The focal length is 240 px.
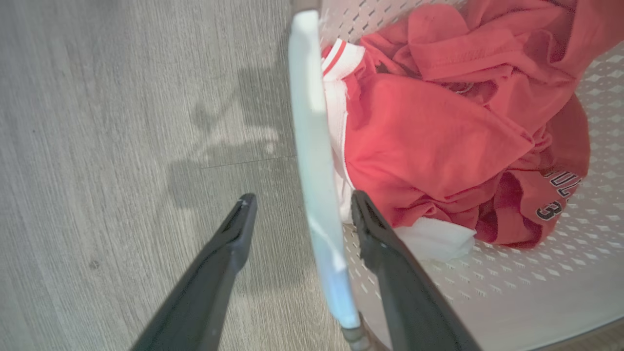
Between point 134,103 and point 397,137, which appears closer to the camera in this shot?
point 397,137

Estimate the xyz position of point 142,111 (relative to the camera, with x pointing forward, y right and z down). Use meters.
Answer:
(0.223, -0.160, -0.055)

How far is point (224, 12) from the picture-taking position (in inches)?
8.59

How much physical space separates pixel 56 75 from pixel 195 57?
13.2 centimetres

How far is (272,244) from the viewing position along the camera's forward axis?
10.08 inches

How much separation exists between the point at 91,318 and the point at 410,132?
37.7 cm

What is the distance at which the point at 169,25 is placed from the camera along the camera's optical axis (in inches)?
8.45

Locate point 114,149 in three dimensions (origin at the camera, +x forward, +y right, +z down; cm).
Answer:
(22.6, -19.1, -1.8)

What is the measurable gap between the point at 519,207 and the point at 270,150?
23.3 centimetres

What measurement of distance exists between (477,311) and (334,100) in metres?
0.176

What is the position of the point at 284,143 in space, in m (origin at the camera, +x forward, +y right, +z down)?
(0.242, -0.027, -0.026)

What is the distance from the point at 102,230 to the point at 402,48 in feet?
1.072

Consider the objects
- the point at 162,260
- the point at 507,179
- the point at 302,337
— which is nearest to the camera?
the point at 507,179

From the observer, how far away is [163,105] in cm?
22.4

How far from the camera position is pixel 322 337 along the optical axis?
280 millimetres

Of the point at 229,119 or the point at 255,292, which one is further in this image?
the point at 255,292

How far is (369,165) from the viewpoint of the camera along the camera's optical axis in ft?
0.616

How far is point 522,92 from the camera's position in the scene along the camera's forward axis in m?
0.181

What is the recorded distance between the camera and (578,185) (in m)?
0.211

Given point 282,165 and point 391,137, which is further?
point 282,165

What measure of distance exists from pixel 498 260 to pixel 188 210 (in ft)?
0.936

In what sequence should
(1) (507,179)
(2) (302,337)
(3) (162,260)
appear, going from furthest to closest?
(2) (302,337) > (3) (162,260) > (1) (507,179)

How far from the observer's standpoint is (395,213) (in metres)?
0.203
